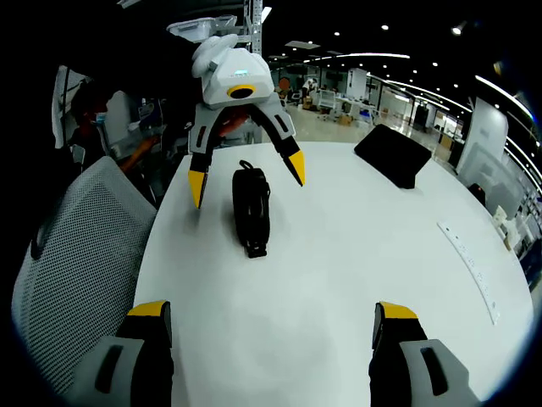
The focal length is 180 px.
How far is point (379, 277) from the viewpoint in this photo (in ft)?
0.651

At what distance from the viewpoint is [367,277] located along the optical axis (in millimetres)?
201

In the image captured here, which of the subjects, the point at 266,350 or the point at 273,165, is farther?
the point at 273,165

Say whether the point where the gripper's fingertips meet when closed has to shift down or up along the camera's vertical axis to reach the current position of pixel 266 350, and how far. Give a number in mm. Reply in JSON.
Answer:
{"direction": "down", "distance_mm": 72}

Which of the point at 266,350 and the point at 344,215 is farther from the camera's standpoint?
the point at 344,215

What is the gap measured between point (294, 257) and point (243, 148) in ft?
1.324

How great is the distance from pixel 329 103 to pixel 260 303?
16.126ft

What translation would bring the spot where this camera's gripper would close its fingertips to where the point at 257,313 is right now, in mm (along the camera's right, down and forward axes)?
(-22, 45, 48)

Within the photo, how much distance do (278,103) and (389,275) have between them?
0.888 ft

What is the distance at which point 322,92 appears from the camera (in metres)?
3.758

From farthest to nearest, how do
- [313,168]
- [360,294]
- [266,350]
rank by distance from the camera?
[313,168]
[360,294]
[266,350]

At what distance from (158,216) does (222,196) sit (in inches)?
5.22

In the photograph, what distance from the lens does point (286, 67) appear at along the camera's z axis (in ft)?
13.731

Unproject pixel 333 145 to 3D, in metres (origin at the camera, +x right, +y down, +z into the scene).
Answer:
(0.201, -0.235, 0.550)

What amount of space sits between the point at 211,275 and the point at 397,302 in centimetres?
24.2

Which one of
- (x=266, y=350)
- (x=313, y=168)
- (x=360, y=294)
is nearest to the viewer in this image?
(x=266, y=350)

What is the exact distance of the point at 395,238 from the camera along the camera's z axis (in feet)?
0.801

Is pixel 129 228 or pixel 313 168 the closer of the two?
pixel 129 228

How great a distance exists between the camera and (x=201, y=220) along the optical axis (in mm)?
286

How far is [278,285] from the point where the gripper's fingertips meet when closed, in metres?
0.078

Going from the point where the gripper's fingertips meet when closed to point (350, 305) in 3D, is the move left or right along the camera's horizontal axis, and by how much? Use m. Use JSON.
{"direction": "right", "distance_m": 0.085}

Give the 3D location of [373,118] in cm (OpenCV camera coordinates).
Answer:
(269.9, -260.9, 377.3)

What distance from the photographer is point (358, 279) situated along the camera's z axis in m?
0.201

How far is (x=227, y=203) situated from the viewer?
0.319m

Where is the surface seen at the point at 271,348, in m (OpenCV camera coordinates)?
(-0.002, 0.132, 0.142)

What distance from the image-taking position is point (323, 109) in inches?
154.45

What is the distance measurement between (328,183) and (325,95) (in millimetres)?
4708
